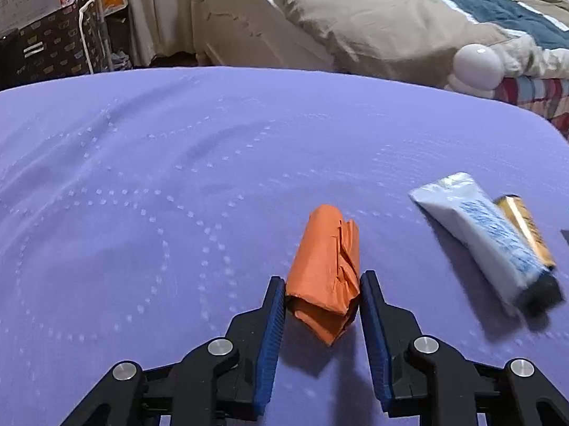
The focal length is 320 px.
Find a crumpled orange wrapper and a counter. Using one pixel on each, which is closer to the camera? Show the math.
Crumpled orange wrapper: pixel (326, 268), depth ≈ 11.5 cm
Counter: pixel (107, 179), depth ≈ 17.4 cm
Comparison: 11.5 < 17.4
Answer: crumpled orange wrapper
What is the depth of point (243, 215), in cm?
16.8
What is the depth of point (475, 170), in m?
0.213
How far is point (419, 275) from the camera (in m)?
0.154
